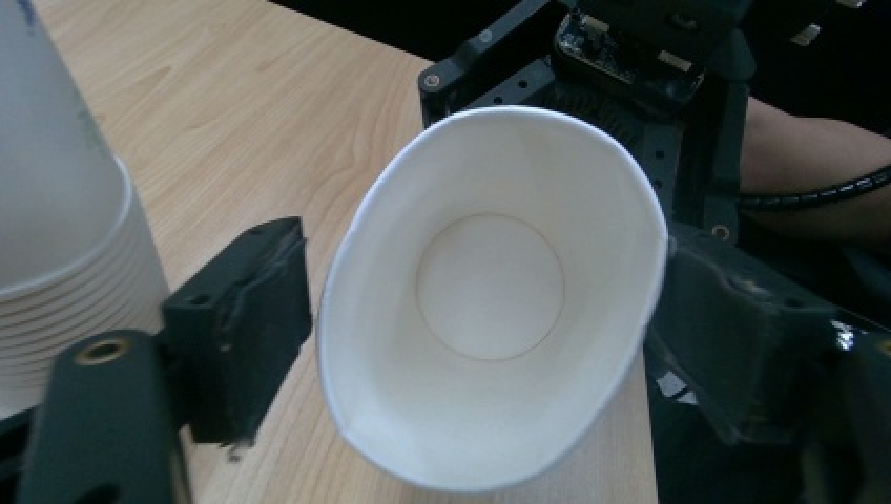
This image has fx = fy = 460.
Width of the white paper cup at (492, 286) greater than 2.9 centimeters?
Yes.
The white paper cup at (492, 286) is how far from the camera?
12.3 centimeters.
